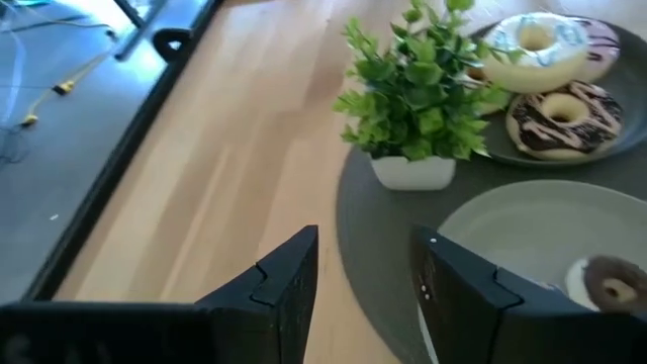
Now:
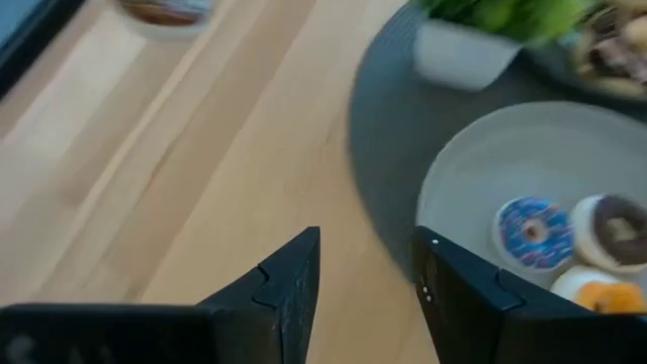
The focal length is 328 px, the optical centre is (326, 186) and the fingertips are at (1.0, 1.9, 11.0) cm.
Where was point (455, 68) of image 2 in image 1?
[413, 179]
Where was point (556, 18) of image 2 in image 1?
[469, 135]
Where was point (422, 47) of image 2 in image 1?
[378, 172]
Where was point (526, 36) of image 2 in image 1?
[452, 153]
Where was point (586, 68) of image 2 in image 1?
[523, 147]
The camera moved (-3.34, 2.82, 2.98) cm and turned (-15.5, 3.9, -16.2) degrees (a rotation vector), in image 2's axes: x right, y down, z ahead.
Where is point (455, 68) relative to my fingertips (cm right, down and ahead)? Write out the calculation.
In image 1: (413, 179)
Lens distortion: small
With the camera's turn undone = (413, 179) rotated by (15.5, -3.9, 16.2) degrees = (403, 112)
Parallax in x = 403 - 455 = -52 px
Pixels from centre = 403 - 326 = 77 px
Depth = (focal length * move right - pixels from centre * move ahead) / parallax = (328 * (-3.34) - 77 * 2.98) / (-52) = (-1095.52 - 229.46) / (-52) = -1324.98 / (-52) = 25.5 cm
Right of the camera = (x - centre x) * depth / focal length = (455 - 326) * 25.5 / 328 = 10.0 cm
Down from the camera = (y - centre y) * depth / focal length = (68 - 186) * 25.5 / 328 = -9.2 cm
Offset = (right, down, depth) - fingertips = (10.0, -9.2, 25.5) - (1.0, 1.9, 11.0) = (9.0, -11.1, 14.5) cm
Would closing now pinch that exact spot? no
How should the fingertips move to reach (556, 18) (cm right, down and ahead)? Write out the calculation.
In image 1: (469, 135)
Lens distortion: small
With the camera's turn undone = (469, 135) rotated by (15.5, -3.9, 16.2) degrees = (473, 84)
Parallax in x = 473 - 556 = -83 px
Pixels from centre = 473 - 326 = 147 px
Depth = (focal length * move right - pixels from centre * move ahead) / parallax = (328 * (-3.34) - 147 * 2.98) / (-83) = (-1095.52 - 438.06) / (-83) = -1533.58 / (-83) = 18.5 cm
Right of the camera ≈ 13.1 cm
Down from the camera ≈ -9.5 cm
Offset = (right, down, depth) - fingertips = (13.1, -9.5, 18.5) - (1.0, 1.9, 11.0) = (12.1, -11.4, 7.5) cm
Would closing now pinch that exact spot? no
